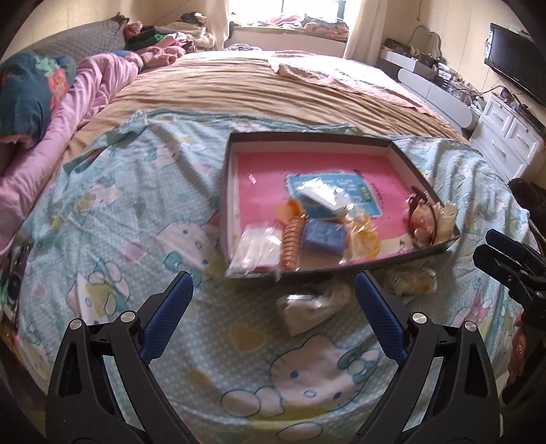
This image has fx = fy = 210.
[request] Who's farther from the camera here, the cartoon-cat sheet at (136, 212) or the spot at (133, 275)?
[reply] the cartoon-cat sheet at (136, 212)
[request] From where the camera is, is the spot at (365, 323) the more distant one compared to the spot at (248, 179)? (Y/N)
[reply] N
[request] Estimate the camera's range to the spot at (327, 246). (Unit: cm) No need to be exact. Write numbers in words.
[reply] twenty centimetres
